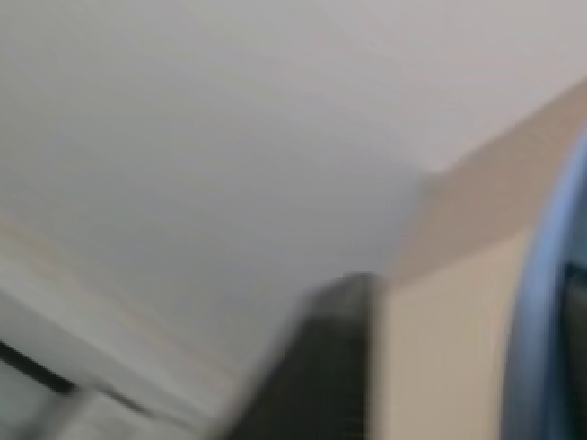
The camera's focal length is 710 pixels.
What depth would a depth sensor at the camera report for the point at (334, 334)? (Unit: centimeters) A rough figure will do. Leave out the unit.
8
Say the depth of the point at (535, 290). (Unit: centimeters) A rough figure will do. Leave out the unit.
9
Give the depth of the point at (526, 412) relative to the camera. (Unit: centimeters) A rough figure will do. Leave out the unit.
8
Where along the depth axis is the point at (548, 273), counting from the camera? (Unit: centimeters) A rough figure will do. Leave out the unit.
9
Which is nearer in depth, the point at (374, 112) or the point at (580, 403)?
point at (580, 403)
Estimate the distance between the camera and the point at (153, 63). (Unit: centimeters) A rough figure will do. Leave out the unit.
91
